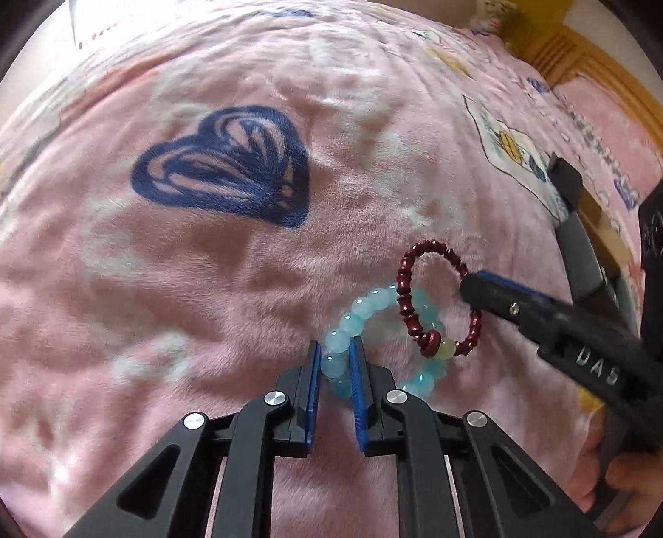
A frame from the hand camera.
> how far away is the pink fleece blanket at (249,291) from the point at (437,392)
They're about 11.1 cm apart.
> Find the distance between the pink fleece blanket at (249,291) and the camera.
It's about 12.3 cm away.
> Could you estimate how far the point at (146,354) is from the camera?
Approximately 9.8 cm.
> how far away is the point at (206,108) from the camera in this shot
I'd estimate 16.4 cm.
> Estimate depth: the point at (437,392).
Around 12.0 cm.
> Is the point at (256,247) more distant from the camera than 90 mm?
Yes
